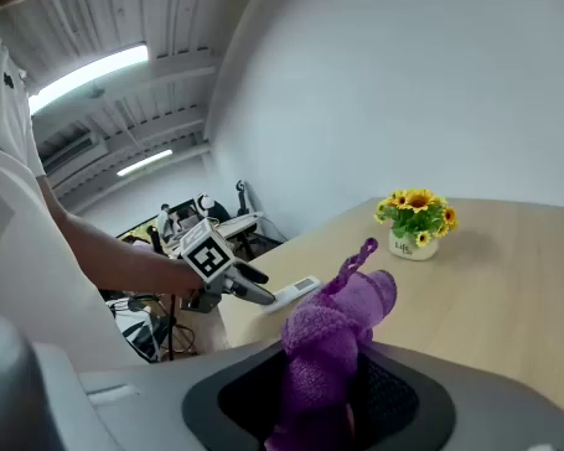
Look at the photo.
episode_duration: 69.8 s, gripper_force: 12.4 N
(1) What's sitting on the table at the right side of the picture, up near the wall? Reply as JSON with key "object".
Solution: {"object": "small white pot of yellow artificial-looking sunflowers"}
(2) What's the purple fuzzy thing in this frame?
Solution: It's a purple fabric item, bunched up with a thin twisted loop at the top.
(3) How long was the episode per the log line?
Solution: The episode lasted 69.8 s.
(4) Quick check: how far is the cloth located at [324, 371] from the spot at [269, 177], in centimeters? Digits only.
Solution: 223.1
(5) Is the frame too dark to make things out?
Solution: No, the scene is well lit and the main objects are easy to make out.
